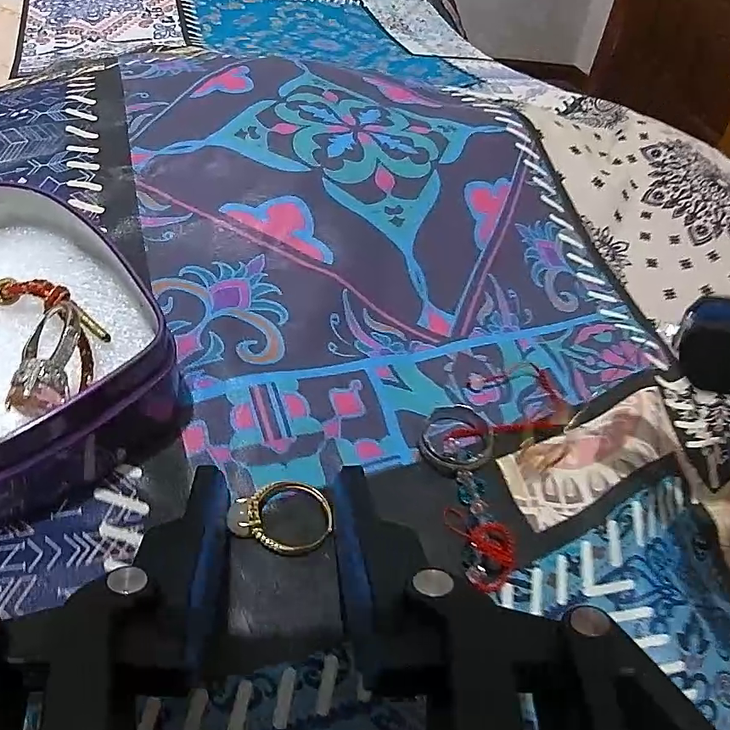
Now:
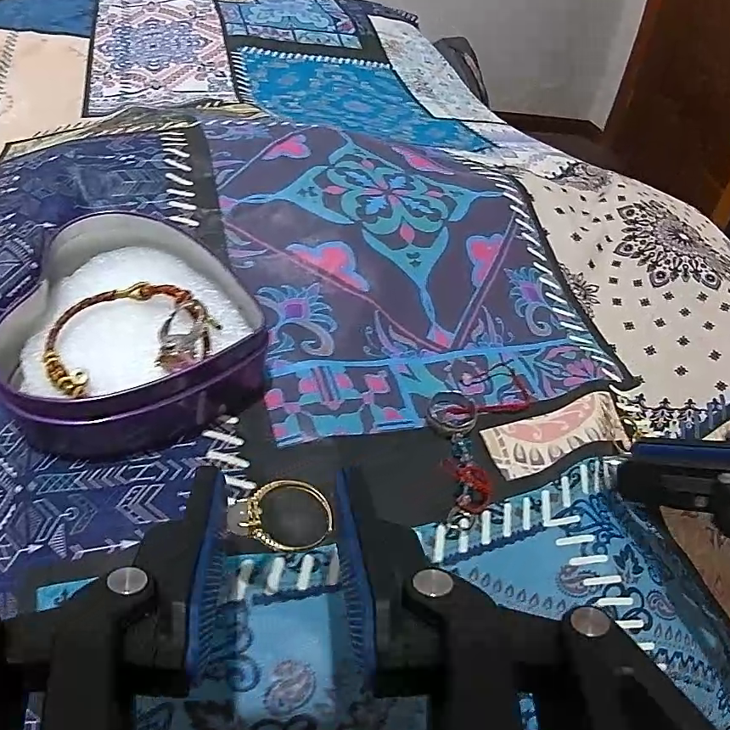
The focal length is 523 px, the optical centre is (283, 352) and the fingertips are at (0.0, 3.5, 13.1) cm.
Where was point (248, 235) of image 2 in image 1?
[167, 197]
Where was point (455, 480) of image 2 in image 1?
[465, 543]
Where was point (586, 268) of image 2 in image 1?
[612, 221]
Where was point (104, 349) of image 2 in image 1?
out of view
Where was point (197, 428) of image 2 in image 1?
[86, 486]
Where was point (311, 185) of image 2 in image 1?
[253, 124]
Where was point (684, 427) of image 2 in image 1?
out of view
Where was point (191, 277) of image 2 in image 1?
[77, 263]
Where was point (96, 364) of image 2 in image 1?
out of view
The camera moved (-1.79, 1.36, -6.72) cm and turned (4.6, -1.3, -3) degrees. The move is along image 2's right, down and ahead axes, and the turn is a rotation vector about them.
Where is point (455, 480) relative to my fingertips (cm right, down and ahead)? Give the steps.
In image 1: (465, 543)
Lens distortion: large, but it has little effect on this depth
Corrected for the turn = (465, 543) rotated by (-4.6, 1.3, 3) degrees = (473, 604)
Shift in y = 604 - 480 = 124 px
Pixels from centre = 604 - 352 = 252 px
Depth = (focal length * move down - pixels from centre * move ahead) / shift = (523 * 1.36 - 252 * (-6.72)) / 124 = (711.28 - (-1693.44)) / 124 = 2404.72 / 124 = 19.4 cm
Right of the camera ≈ 6.8 cm
Down from the camera ≈ 5.1 cm
From the fingertips = (right, down, depth) - fingertips = (6.8, 5.1, 19.4) - (0.0, 3.5, 13.1) = (6.8, 1.6, 6.3) cm
If I closed now, would that point be between the fingertips? no
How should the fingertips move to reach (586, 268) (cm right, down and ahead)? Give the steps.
In image 1: (612, 221)
Lens distortion: too large to triangulate
Depth by eye ≈ 28.6 cm
Right of the camera ≈ 19.0 cm
Down from the camera ≈ -5.3 cm
From the fingertips = (right, down, depth) - fingertips = (19.0, -5.3, 28.6) - (0.0, 3.5, 13.1) = (19.0, -8.8, 15.5) cm
If I closed now, would that point be between the fingertips? no
